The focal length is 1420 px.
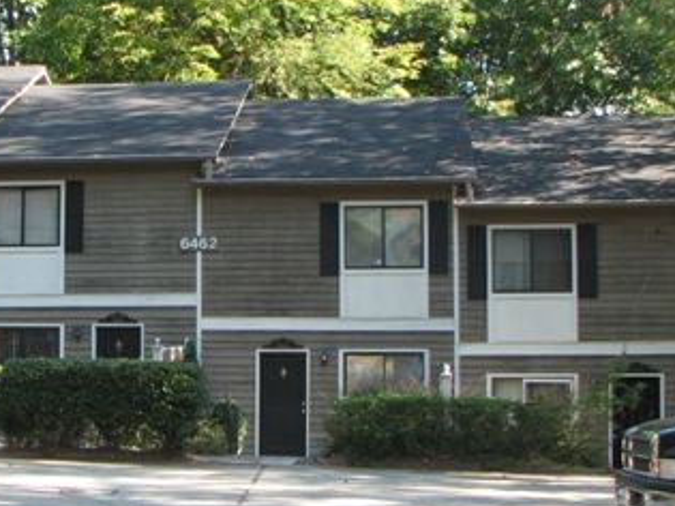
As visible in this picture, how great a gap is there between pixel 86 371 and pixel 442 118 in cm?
1005

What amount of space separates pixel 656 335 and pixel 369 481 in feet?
33.7

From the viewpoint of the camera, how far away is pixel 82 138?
27297mm

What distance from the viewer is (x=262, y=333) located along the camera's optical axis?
2693cm

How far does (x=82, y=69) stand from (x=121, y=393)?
1753cm

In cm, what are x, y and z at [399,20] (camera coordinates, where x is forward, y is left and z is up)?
(4013, -176, 658)

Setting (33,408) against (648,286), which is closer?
(33,408)

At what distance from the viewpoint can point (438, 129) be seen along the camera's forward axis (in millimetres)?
28413

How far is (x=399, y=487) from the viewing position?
17.4 meters

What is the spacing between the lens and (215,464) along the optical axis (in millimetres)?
21853

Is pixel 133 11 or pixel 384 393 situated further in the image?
pixel 133 11

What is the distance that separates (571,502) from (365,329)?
11155 mm

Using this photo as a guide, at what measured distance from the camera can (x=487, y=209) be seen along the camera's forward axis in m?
26.8

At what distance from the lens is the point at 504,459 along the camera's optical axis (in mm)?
22700

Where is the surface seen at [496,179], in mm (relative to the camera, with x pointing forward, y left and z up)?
(27552, -3045, 1429)

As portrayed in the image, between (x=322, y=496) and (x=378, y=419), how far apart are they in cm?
697

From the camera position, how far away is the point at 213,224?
88.3 ft

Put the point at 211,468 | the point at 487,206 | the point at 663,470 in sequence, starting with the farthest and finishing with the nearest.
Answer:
the point at 487,206
the point at 211,468
the point at 663,470

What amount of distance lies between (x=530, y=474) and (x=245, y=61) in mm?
18788

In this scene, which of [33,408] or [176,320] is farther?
[176,320]

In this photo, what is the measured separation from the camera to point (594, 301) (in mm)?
27076

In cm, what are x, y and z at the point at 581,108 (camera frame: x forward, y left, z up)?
(3822, -650, 387)

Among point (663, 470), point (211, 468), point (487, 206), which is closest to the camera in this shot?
point (663, 470)
